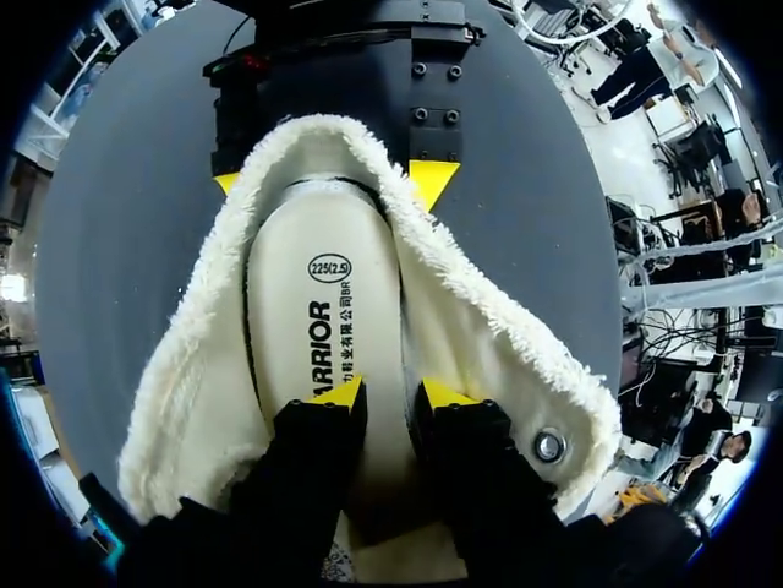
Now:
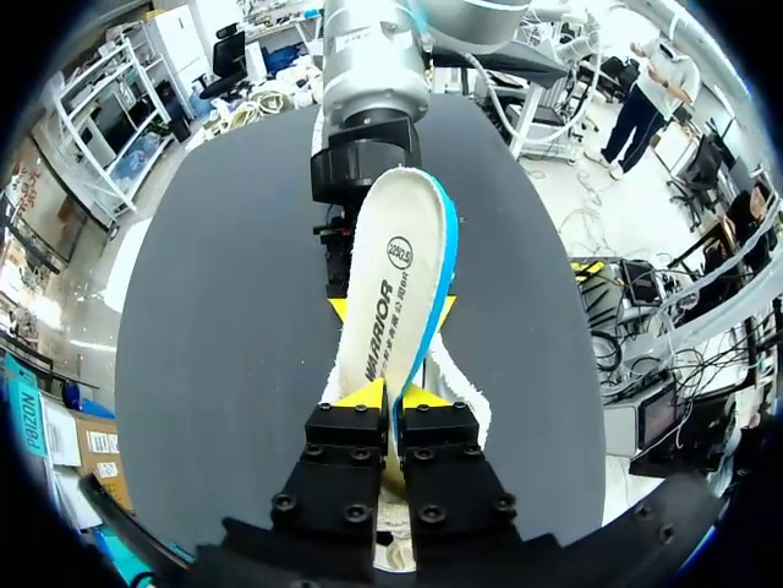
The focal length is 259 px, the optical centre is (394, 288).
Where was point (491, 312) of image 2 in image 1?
[497, 210]
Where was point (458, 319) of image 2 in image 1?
[442, 212]
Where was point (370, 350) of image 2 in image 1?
moved
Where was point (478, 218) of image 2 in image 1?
[476, 79]
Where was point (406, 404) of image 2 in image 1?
moved
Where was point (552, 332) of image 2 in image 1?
[578, 258]
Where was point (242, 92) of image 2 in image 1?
out of view
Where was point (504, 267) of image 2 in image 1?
[516, 147]
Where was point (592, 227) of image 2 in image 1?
hidden
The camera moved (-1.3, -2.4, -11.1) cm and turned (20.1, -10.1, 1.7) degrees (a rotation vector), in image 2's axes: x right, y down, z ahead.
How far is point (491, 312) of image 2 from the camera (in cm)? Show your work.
Match in image 1: (497, 210)
Lens distortion: too large to triangulate
Depth by eye ≈ 24.4 cm
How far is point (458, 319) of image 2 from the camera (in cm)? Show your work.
Match in image 1: (442, 212)
Lens distortion: small
Without the rotation = (442, 212) rotated by (-20.1, 10.1, -1.7) degrees = (488, 302)
Shift in x = 488 - 458 = 30 px
Pixels from centre = 488 - 394 = 94 px
Depth = (focal length · move right - pixels from centre · move ahead) / shift = (259 · (-1.3) - 94 · (-11.1)) / 30 = (-336.7 - (-1043.4)) / 30 = 706.7 / 30 = 23.6 cm
